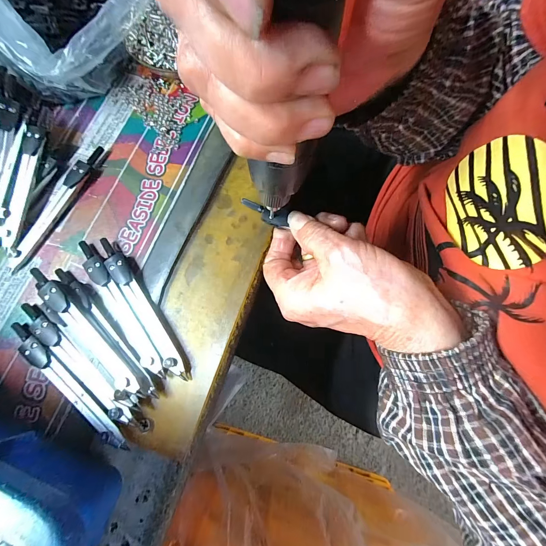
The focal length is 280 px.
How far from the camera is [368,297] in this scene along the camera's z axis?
14.7 centimetres

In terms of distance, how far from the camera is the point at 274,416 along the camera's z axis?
2.526ft

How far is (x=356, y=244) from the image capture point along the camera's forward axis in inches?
6.14

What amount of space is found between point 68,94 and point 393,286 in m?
0.30

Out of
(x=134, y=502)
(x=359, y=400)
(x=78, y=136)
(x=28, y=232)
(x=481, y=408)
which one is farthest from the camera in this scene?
(x=359, y=400)

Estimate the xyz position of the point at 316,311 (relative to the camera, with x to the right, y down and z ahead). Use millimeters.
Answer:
(26, 22, 164)

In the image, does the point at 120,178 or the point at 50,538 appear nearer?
the point at 50,538

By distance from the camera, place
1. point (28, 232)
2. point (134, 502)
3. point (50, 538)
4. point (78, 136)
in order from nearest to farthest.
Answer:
point (50, 538), point (134, 502), point (28, 232), point (78, 136)

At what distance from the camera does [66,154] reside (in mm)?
232

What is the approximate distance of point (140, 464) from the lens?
17.6 cm

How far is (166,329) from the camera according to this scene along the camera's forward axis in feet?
0.63

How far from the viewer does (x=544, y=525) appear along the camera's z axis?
0.14 metres

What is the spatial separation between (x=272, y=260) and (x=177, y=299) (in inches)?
2.85

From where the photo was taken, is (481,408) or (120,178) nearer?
(481,408)

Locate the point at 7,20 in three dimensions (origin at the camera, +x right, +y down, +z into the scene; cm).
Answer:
(-19.0, -18.2, 20.1)

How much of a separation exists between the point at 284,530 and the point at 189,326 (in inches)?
14.68

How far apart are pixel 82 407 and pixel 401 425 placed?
0.19m

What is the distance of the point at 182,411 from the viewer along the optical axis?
7.10 inches

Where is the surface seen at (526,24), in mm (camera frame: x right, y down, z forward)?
(164, -161, 181)

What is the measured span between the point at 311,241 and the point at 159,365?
0.13 meters

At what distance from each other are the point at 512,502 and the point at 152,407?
0.21 m

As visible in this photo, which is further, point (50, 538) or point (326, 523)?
point (326, 523)

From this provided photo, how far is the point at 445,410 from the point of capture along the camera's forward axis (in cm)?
14.0
